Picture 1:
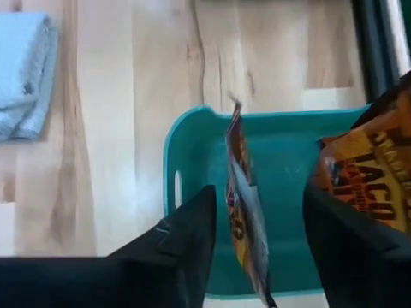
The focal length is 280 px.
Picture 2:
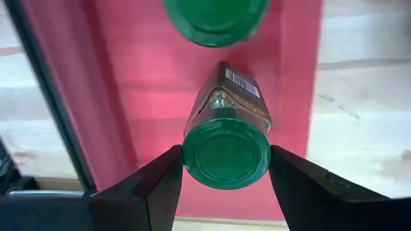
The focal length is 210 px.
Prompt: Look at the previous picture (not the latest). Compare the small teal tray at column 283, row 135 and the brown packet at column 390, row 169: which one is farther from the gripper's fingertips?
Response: the small teal tray

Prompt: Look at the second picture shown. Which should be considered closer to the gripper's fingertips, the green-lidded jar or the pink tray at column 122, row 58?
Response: the green-lidded jar

